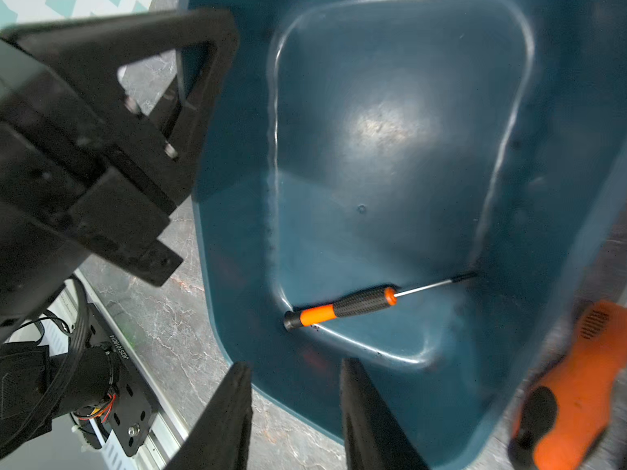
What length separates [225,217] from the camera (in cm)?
17.9

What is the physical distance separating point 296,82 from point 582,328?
214 mm

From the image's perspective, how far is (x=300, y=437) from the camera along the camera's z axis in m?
0.23

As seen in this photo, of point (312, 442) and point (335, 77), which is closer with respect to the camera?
point (335, 77)

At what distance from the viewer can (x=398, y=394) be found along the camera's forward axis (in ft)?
0.61

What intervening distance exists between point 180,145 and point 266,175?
3.44 inches

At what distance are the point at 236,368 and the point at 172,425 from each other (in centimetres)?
28.9

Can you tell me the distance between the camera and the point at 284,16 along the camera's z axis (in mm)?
162

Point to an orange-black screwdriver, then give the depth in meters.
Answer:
(344,304), 0.204 meters

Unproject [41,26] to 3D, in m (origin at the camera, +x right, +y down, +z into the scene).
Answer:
(-0.089, -0.063, 0.080)

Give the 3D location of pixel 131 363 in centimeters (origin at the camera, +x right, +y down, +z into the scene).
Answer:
(-22.8, 15.0, 33.1)

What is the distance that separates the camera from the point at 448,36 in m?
0.14

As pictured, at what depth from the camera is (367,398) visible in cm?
8.0

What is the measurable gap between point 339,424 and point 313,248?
0.11 meters

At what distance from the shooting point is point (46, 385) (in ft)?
0.85

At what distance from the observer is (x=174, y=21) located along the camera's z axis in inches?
4.13

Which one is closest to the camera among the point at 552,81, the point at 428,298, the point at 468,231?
the point at 552,81

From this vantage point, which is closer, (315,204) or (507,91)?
(507,91)
